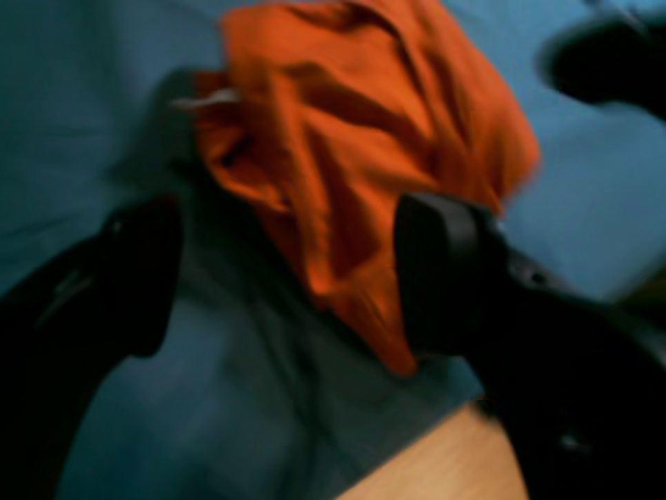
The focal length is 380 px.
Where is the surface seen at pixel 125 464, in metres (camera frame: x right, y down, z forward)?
(-0.088, 0.091, 0.150)

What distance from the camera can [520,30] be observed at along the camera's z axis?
1.131 ft

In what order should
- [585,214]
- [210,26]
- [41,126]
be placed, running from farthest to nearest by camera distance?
[585,214]
[210,26]
[41,126]

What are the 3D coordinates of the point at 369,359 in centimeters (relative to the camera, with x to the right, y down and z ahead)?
(2.0, 6.1, 21.4)

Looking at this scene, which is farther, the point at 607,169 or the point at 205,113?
the point at 607,169

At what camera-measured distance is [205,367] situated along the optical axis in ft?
0.565

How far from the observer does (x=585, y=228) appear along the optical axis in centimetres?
32.9

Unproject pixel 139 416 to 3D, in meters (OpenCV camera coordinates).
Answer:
(-0.085, 0.072, 0.156)

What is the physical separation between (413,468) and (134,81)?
10.10 inches

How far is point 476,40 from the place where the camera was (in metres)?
0.313

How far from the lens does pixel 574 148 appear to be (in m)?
0.344

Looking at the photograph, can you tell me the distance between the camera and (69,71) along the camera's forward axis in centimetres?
17.1

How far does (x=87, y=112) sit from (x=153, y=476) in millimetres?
169

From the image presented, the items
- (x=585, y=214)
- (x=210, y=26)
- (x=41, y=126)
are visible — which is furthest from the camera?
(x=585, y=214)

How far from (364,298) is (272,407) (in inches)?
2.94

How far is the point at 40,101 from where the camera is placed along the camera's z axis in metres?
0.163

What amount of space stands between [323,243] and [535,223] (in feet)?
0.694

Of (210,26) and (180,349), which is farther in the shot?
(210,26)

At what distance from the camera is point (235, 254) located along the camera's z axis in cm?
19.0

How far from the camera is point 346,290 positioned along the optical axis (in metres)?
0.161

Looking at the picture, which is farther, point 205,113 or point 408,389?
point 408,389

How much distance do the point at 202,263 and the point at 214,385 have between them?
0.192 ft

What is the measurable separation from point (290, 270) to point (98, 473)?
123 mm
